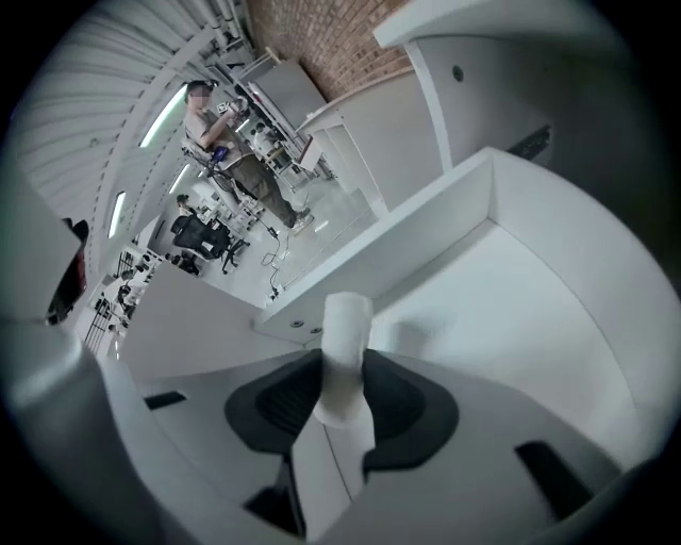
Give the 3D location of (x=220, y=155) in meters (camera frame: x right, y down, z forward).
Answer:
(-0.946, -0.872, 0.905)

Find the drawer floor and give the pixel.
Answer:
[531,309]

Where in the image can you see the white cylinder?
(347, 330)

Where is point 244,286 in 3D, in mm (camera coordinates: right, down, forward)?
(-1181, 211, 1728)

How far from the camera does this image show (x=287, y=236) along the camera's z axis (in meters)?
1.775

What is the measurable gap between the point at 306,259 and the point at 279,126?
2.010m

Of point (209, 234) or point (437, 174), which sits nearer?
point (437, 174)

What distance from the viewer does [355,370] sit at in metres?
0.101

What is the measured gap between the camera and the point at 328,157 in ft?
3.968

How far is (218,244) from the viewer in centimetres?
195.8

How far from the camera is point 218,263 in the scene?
3.062m

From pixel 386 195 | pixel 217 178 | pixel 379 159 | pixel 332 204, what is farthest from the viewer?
pixel 332 204

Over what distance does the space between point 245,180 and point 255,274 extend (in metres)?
1.019

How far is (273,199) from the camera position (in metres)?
1.323

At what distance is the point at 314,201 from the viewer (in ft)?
6.269

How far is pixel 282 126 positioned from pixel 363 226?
1.851m

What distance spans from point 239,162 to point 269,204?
0.446m

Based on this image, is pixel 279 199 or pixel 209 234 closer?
pixel 279 199

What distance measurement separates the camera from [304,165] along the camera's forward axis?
1.227m
